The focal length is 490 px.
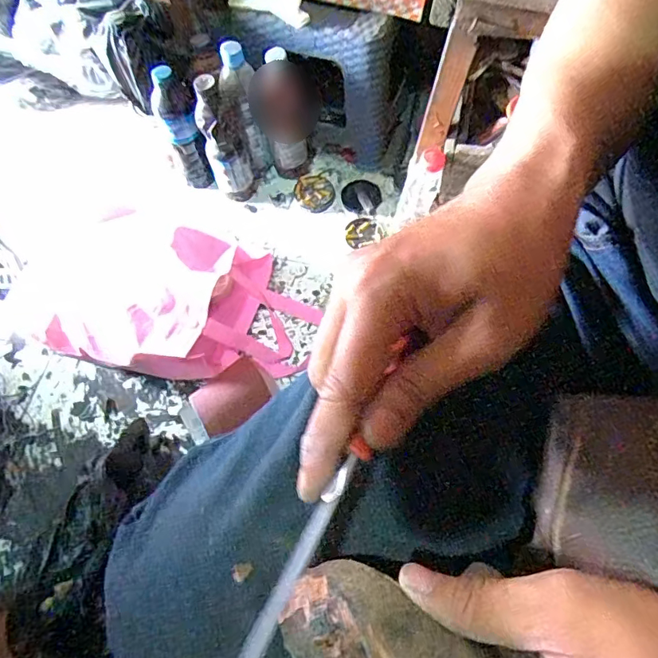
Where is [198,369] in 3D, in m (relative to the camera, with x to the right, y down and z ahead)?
(-0.183, 0.057, 0.694)

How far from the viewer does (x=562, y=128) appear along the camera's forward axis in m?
0.222

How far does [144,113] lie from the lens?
2.669ft

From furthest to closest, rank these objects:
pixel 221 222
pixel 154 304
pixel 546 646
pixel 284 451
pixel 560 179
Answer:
pixel 221 222, pixel 154 304, pixel 284 451, pixel 560 179, pixel 546 646

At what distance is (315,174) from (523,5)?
48.8 cm

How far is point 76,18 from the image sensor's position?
0.711m

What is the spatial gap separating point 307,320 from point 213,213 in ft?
0.877

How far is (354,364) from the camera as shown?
0.188 m

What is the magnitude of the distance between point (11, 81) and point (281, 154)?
0.542 metres

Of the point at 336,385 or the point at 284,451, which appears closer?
the point at 336,385

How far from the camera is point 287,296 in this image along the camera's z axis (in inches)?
31.65

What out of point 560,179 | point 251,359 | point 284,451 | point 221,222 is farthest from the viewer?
point 221,222

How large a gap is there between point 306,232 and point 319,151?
172 mm

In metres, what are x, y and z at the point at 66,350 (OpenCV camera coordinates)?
(-0.389, 0.031, 0.730)

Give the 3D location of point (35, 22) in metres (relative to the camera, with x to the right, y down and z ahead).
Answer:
(-0.448, -0.468, 0.753)

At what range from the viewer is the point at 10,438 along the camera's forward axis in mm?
715

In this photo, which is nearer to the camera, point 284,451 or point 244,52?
point 284,451

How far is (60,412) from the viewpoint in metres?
0.737

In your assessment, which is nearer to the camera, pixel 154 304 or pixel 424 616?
pixel 424 616

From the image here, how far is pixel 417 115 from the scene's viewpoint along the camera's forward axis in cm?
89.8

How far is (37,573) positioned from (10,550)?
0.161 meters

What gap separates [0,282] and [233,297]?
0.398 meters

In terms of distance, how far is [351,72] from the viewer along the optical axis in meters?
0.736
